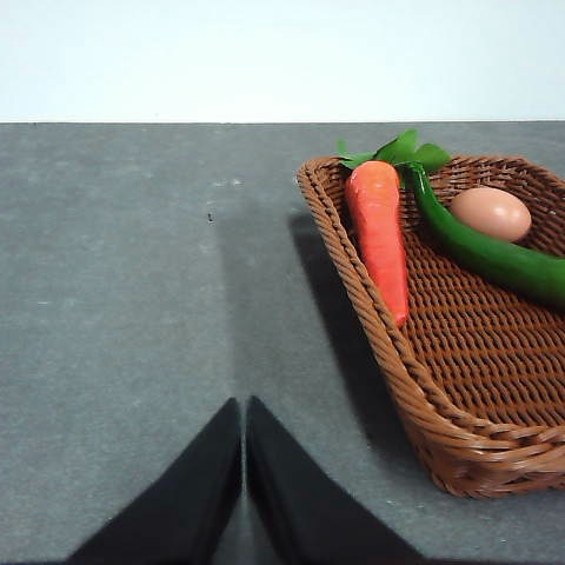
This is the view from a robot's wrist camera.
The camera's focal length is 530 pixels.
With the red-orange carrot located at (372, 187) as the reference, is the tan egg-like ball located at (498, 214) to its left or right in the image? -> Right.
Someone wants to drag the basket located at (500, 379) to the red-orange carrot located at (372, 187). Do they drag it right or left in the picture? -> Left.
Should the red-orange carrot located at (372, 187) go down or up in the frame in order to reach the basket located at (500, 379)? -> Down.
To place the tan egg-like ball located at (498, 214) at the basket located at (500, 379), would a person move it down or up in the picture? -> Down.
